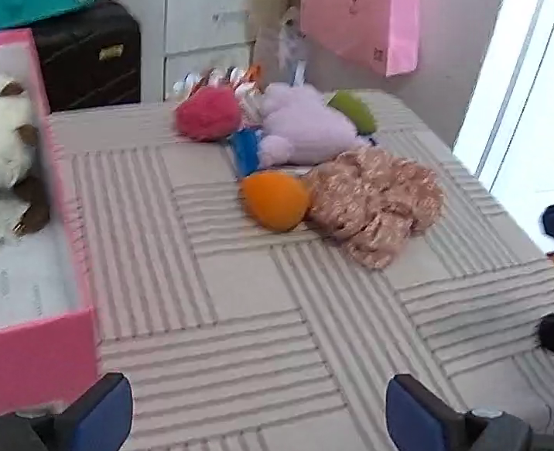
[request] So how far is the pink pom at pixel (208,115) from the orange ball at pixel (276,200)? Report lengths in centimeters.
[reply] roughly 11.8 cm
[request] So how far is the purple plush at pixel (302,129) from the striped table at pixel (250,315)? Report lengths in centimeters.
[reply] roughly 16.6 cm
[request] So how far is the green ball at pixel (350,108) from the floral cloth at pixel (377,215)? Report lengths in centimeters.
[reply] roughly 14.8 cm
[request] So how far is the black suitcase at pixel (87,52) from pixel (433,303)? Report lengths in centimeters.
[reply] roughly 84.0 cm
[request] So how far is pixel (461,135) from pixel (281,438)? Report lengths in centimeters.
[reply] roughly 87.1 cm
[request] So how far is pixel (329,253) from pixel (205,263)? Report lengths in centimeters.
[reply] roughly 9.0 cm
